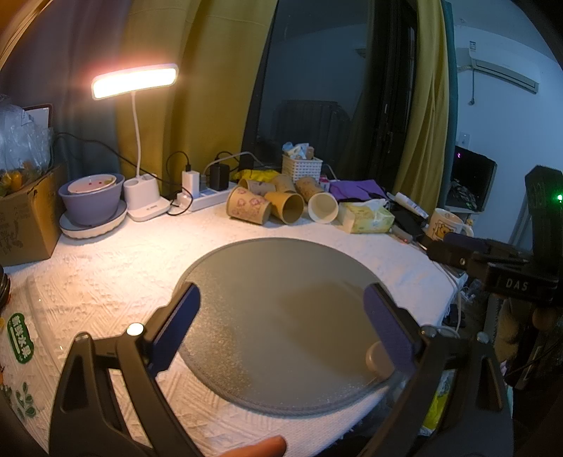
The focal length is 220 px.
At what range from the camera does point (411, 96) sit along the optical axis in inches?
34.48

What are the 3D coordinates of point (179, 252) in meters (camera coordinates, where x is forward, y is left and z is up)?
(0.333, 0.170, -0.041)

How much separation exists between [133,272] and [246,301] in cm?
17.9

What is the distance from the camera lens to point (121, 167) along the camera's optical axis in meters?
0.39

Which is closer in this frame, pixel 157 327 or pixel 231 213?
pixel 157 327

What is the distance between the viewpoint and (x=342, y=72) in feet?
2.55

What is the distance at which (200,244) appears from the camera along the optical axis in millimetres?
363

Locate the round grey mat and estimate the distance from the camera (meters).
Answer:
[282, 309], 0.259 meters

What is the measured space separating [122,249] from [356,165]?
1.23 m

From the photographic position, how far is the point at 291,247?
39.2 cm

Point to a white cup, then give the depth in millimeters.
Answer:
[323,207], 501 millimeters

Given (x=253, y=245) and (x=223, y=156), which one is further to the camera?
(x=223, y=156)

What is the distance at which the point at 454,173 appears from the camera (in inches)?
53.03

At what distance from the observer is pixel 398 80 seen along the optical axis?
0.88m

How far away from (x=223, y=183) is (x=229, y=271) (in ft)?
1.00

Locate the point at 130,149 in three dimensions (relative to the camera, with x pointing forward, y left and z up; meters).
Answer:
(0.380, 0.343, 0.177)

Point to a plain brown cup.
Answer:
(288, 207)

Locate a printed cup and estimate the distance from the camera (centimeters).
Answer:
[248,210], 43.7 centimeters

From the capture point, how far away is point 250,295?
272 mm

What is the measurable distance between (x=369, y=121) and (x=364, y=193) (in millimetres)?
687

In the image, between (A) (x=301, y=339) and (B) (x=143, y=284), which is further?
(B) (x=143, y=284)
